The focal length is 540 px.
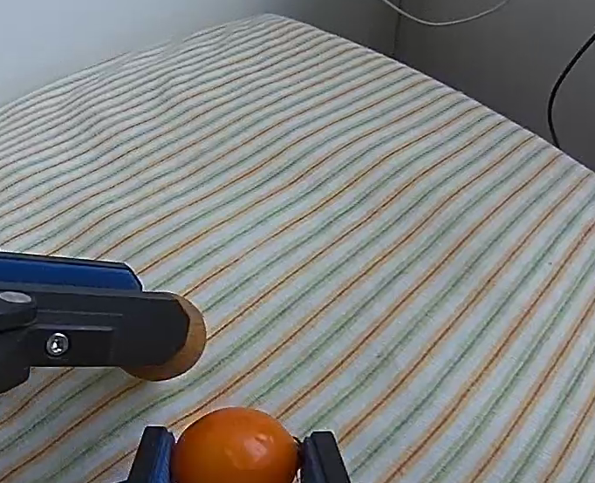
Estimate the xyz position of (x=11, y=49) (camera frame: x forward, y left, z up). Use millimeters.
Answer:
(280, 167, 123)

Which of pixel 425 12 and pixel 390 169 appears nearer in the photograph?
pixel 390 169

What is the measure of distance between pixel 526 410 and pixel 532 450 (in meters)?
0.01

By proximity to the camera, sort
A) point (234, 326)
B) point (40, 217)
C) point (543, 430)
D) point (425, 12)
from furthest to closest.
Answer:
point (425, 12)
point (40, 217)
point (234, 326)
point (543, 430)

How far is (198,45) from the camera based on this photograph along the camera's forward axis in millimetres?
337

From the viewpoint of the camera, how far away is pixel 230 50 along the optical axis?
0.33 metres

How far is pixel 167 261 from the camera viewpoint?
0.626 ft

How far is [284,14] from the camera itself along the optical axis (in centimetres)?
42.2

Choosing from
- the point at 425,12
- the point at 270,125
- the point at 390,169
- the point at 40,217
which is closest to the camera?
the point at 40,217

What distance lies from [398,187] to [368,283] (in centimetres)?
5.9

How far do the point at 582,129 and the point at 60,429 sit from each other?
46.0 cm

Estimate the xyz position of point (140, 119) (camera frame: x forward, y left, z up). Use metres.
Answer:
(0.266, 0.080, 0.065)

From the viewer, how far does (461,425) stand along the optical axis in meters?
0.15

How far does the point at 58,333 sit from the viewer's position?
0.317ft

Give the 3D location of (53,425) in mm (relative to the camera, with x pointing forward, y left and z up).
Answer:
(140, 71, -53)

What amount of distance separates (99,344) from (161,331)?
0.064 feet

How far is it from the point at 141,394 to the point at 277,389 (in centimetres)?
4.1

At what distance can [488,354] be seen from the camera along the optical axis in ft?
0.55

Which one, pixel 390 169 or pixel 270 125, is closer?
pixel 390 169

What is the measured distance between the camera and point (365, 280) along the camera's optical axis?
0.623 feet

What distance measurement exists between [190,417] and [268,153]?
0.13m

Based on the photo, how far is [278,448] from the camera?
0.11m

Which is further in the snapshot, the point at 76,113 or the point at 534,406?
the point at 76,113
